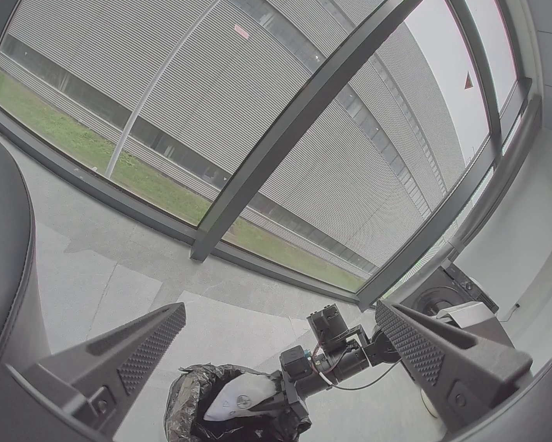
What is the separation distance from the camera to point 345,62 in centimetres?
55.9

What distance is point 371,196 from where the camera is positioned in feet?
3.530

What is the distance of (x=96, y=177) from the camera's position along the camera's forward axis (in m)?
0.659

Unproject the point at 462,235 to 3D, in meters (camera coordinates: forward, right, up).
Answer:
(1.316, 1.589, -0.158)

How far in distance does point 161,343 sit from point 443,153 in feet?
5.198

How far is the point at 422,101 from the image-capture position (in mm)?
801

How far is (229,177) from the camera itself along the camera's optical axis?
831 millimetres

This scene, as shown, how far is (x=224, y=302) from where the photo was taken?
772 mm

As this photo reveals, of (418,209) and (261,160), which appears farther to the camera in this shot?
(418,209)

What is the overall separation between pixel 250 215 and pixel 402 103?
948 millimetres

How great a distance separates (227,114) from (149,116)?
305mm

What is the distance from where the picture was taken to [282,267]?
3.942ft

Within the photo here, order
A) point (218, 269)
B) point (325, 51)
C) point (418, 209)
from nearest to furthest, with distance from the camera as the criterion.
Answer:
point (325, 51), point (218, 269), point (418, 209)

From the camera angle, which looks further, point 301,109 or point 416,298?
point 416,298

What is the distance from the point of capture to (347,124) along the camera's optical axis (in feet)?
2.650

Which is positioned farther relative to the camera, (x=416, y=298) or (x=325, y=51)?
(x=416, y=298)

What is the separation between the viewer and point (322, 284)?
137.8 cm

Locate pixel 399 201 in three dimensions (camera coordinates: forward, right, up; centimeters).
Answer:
(115.9, 80.1, 11.7)

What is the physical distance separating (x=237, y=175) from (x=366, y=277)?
1.348m

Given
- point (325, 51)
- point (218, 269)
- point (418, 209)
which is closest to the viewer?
point (325, 51)

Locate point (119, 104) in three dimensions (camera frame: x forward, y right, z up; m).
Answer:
(0.555, -0.594, 0.422)

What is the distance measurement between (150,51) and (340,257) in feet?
4.818

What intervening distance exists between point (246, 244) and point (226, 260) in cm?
13.2
